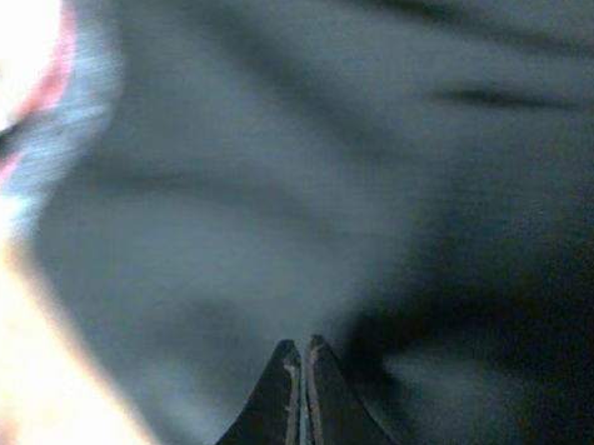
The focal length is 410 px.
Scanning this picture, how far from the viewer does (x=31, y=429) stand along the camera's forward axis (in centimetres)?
26.3

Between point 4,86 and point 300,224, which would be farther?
point 4,86

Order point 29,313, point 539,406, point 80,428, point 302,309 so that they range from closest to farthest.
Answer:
1. point 539,406
2. point 302,309
3. point 80,428
4. point 29,313

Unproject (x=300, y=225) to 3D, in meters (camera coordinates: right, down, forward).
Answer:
(0.001, 0.001, 0.119)

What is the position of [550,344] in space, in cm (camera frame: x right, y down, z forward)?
(5.0, 2.4, 7.9)

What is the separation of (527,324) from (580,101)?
0.045 meters

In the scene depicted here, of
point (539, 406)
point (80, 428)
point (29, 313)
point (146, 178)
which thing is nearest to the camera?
point (539, 406)

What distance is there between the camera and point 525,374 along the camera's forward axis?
0.271ft

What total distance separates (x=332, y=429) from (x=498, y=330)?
4.8cm

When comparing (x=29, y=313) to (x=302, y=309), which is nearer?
(x=302, y=309)

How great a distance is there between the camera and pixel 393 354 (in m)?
0.102

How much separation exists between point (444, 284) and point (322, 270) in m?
0.034

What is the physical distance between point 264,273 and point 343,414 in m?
0.071

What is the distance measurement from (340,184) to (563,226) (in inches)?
2.09

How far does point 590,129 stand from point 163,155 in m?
0.147

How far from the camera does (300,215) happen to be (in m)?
0.119

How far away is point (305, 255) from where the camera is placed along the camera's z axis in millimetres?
118

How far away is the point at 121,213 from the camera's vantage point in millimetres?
183

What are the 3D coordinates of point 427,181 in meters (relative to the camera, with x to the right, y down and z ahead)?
(0.031, -0.010, 0.096)

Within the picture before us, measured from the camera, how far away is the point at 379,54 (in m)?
0.103

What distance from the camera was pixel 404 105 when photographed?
10.0cm

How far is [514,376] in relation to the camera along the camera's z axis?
3.31 inches

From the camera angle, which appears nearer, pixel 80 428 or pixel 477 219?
pixel 477 219
